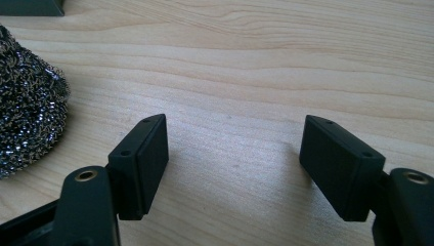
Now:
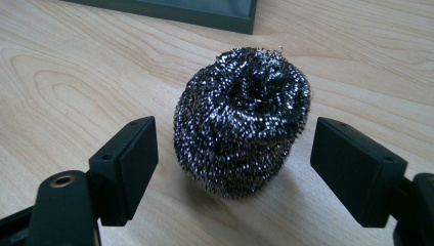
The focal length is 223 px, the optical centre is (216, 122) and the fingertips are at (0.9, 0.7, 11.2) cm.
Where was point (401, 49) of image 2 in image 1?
[210, 6]
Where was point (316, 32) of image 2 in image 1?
[132, 3]
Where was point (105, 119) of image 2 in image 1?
out of view
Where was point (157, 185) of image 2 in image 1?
out of view
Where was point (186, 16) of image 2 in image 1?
out of view
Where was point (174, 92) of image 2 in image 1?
out of view
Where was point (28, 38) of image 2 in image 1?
out of view
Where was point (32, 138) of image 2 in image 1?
out of view
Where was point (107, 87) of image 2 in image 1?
out of view
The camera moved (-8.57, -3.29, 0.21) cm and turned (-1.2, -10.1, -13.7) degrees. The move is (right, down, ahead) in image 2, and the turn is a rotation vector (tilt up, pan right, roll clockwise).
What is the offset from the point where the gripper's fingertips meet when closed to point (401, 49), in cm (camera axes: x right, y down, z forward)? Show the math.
Same point in image 1: (210, 6)
Lens distortion: small
With the camera's turn undone = (210, 6) rotated by (1.2, 10.1, 13.7) degrees = (279, 4)
Parallax in x = 279 - 401 = -122 px
Pixels from centre = 279 - 216 = 63 px
Depth = (focal length · move right - pixels from centre · move ahead) / parallax = (223 · (-8.57) - 63 · 0.21) / (-122) = (-1911.11 - 13.23) / (-122) = -1924.34 / (-122) = 15.8 cm
Right of the camera ≈ 13.3 cm
Down from the camera ≈ -5.2 cm
Offset = (right, down, depth) - fingertips = (13.3, -5.2, 15.8) - (0.9, 0.7, 11.2) = (12.4, -5.9, 4.6) cm
Between the fingers? no
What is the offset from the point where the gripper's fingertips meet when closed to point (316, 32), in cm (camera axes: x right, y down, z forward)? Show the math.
Same point in image 1: (132, 3)
Lens distortion: small
With the camera's turn undone = (132, 3) rotated by (1.2, 10.1, 13.7) degrees = (203, -10)
Parallax in x = 203 - 316 = -113 px
Pixels from centre = 203 - 216 = -13 px
Depth = (focal length · move right - pixels from centre · move ahead) / parallax = (223 · (-8.57) - (-13) · 0.21) / (-113) = (-1911.11 - (-2.73)) / (-113) = -1908.38 / (-113) = 16.9 cm
Right of the camera = (x - centre x) · depth / focal length = (316 - 216) · 16.9 / 223 = 7.6 cm
Down from the camera = (y - centre y) · depth / focal length = (32 - 122) · 16.9 / 223 = -6.8 cm
Offset = (right, down, depth) - fingertips = (7.6, -6.8, 16.9) - (0.9, 0.7, 11.2) = (6.7, -7.5, 5.7) cm
Between the fingers? no
